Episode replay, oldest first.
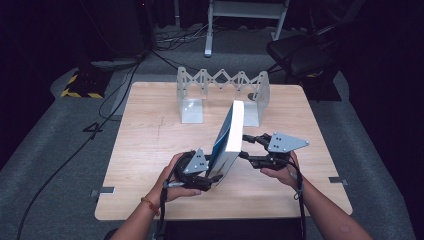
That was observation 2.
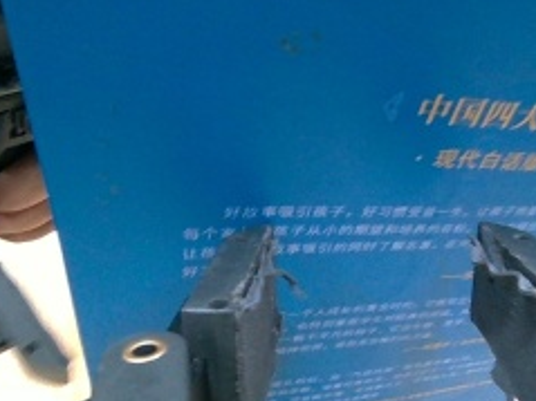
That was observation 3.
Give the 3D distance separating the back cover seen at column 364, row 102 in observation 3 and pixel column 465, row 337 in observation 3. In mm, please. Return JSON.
{"result_mm": 110}
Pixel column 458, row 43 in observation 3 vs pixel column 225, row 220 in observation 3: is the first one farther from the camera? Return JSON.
{"result": false}
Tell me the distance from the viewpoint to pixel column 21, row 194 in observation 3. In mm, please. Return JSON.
{"result_mm": 205}
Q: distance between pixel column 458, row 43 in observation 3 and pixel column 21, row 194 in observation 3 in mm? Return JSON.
{"result_mm": 176}
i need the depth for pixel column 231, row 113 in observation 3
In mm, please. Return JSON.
{"result_mm": 99}
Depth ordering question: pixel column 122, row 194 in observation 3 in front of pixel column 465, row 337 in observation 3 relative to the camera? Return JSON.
{"result": true}
